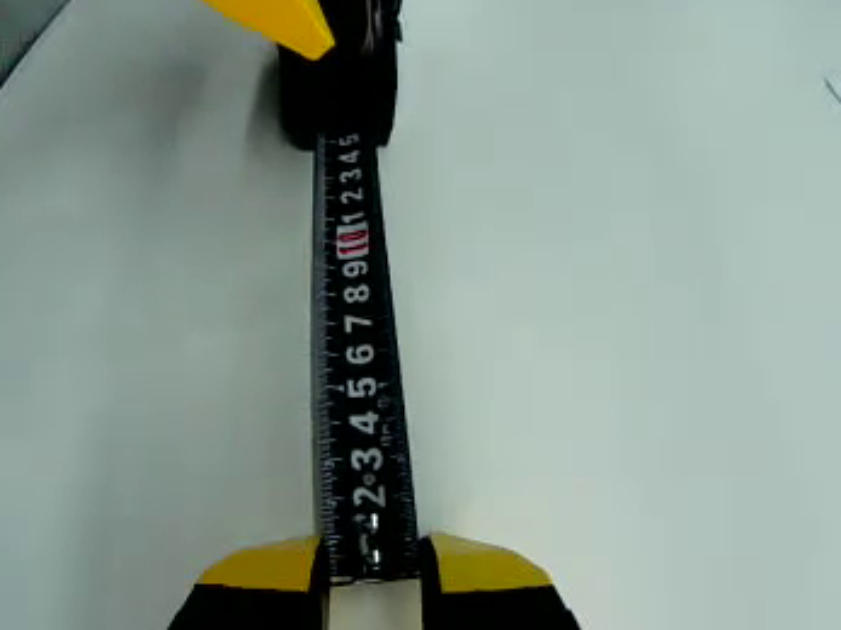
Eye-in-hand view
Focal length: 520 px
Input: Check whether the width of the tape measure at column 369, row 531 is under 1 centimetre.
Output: no
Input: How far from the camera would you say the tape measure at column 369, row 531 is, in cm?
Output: 10.8
